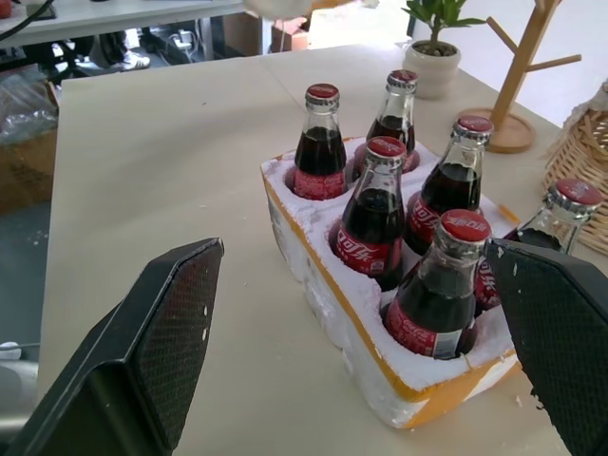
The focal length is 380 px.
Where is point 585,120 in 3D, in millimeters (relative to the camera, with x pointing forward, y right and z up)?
(447, 343, 129)

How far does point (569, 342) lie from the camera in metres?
0.07

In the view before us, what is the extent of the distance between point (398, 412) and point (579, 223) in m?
0.16

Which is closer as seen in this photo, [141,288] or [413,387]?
[141,288]

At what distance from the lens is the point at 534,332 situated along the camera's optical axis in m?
0.08

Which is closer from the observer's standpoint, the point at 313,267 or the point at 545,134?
the point at 313,267

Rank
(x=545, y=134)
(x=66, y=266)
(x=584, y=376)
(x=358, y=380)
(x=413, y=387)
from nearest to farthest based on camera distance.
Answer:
(x=584, y=376) < (x=413, y=387) < (x=358, y=380) < (x=66, y=266) < (x=545, y=134)

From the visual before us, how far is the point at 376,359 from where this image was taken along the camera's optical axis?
0.785 ft

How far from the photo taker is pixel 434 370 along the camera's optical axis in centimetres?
22.5

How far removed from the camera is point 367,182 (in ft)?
0.83

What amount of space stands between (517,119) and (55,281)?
28.12 inches

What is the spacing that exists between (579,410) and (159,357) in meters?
0.07

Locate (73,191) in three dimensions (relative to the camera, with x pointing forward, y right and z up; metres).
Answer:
(0.492, -0.302, 0.048)

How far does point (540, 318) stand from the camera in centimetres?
7.8

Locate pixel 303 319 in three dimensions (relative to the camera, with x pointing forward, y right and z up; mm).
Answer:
(359, 3, -88)

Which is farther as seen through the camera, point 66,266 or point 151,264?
point 66,266

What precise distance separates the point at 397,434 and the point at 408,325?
11.1 cm

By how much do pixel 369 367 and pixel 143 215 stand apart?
332mm

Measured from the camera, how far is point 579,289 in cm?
6.8

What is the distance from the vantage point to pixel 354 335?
0.880 feet

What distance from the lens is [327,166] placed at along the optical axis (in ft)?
1.06

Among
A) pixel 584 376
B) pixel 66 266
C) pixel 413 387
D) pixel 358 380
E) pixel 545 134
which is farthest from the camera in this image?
pixel 545 134

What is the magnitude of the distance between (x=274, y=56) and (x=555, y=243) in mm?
743
